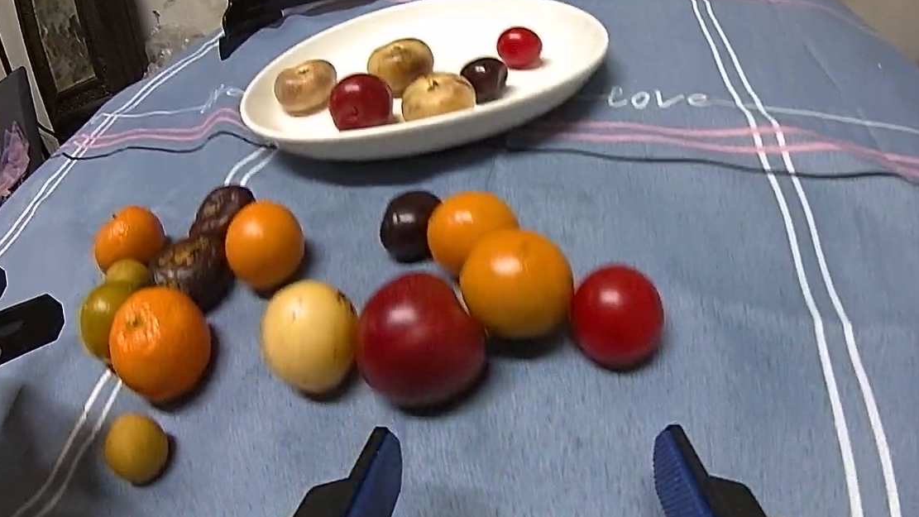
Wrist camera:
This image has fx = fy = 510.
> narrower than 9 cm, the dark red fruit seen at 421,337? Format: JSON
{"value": true}
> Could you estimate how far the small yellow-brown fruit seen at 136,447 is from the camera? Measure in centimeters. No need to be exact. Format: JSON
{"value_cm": 14}
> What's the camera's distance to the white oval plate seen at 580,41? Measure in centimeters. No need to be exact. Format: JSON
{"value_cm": 32}
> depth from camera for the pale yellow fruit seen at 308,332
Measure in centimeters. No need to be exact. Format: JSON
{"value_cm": 15}
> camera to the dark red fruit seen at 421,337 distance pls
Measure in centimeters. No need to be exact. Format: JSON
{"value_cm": 15}
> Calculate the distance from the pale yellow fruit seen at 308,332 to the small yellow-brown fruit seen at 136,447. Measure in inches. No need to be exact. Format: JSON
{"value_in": 3}
